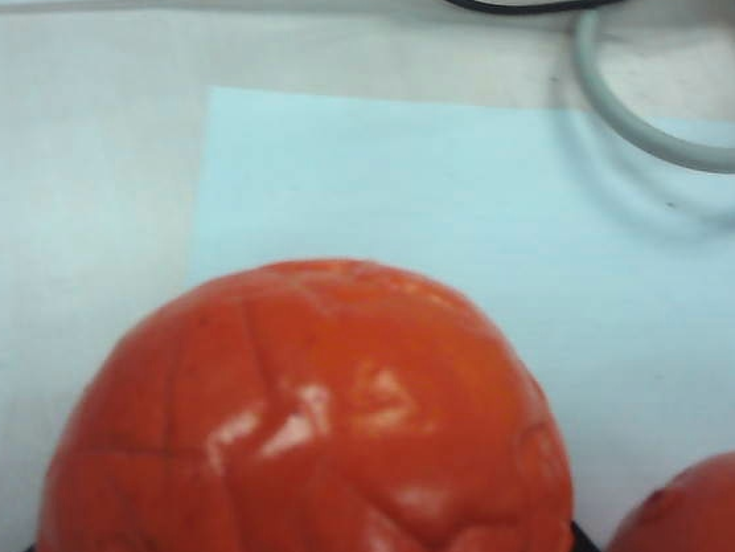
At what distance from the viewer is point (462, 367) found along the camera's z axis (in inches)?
2.97

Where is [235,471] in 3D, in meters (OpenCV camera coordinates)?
(-0.014, 0.021, 0.065)

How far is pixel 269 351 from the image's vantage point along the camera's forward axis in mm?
71

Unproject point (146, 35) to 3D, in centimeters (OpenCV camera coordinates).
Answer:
(-6.5, -7.0, 17.6)

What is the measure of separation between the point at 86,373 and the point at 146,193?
4.8 cm

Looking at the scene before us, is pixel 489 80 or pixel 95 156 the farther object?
pixel 489 80

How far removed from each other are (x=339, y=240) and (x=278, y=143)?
34 millimetres

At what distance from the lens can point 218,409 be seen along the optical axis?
6.8 centimetres

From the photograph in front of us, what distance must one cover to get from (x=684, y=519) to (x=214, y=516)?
82 millimetres

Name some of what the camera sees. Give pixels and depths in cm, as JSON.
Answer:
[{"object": "dimpled orange-red orange", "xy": [309, 437], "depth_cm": 6.6}]

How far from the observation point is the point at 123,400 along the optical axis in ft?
0.241

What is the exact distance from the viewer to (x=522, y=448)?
7.8 centimetres

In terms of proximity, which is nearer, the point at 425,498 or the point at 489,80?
the point at 425,498

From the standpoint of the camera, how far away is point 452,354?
0.251 feet

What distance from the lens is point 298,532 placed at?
2.51 inches

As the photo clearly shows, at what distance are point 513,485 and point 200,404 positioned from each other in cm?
3.8

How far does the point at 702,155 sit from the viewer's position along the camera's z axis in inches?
6.29

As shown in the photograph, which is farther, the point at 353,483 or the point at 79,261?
the point at 79,261
